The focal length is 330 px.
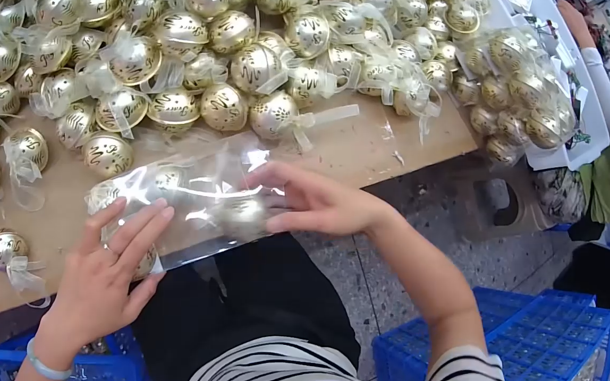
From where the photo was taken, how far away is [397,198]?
1.33 m

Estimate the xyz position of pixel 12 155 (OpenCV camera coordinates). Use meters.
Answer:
(-0.321, -0.052, 0.254)

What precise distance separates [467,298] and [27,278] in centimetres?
54.0

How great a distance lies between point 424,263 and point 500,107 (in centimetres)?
26.3

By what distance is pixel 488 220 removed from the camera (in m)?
1.33

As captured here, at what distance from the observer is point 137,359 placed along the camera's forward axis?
1.850ft

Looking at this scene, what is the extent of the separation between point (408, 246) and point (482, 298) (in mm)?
1126

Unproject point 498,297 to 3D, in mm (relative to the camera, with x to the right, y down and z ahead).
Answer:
(837, 415, 1150)

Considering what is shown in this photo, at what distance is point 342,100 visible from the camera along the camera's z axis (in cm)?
42.6

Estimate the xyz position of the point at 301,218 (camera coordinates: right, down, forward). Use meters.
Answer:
(-0.004, 0.029, 0.332)

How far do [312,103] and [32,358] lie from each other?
42.5cm

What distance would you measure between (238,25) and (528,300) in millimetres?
1363

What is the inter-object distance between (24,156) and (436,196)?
1437 mm

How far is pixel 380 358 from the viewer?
115.0 cm

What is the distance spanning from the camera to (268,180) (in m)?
0.34

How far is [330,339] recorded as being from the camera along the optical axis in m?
0.48

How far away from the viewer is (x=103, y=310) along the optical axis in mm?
246

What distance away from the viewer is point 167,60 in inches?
12.31
